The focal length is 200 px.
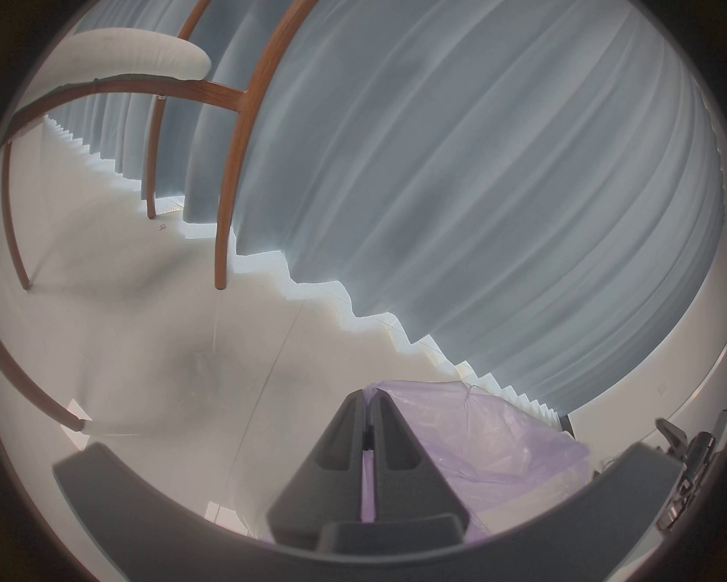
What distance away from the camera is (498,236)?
0.43 meters

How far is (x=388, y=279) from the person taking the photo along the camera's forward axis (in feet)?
1.54

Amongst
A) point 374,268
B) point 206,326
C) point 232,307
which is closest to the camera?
point 206,326

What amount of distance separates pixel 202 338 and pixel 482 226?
690 millimetres

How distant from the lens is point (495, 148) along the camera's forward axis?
27.7 centimetres

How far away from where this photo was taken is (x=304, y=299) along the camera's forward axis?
53.8cm

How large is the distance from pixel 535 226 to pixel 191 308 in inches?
31.39

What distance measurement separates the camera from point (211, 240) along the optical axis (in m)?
0.47

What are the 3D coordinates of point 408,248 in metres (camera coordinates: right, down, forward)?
(0.101, -0.096, 0.429)

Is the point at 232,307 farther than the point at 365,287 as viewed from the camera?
No

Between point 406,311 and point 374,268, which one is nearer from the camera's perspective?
point 374,268

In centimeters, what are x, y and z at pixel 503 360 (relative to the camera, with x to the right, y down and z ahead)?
(54.8, 26.9, 64.6)

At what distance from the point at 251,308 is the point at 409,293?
1.454 feet

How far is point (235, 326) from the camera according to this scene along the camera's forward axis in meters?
0.38

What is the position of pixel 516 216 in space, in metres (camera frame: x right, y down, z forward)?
(0.381, -0.186, 0.396)

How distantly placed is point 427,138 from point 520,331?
2.275ft

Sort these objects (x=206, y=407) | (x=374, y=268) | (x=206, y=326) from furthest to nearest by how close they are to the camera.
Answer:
(x=374, y=268), (x=206, y=326), (x=206, y=407)

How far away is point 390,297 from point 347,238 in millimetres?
204

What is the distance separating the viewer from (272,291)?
493mm

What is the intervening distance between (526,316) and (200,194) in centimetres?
98.0

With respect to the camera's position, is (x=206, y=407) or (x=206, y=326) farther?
(x=206, y=326)

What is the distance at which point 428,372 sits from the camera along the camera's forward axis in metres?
0.62

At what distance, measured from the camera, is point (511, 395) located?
0.81 meters
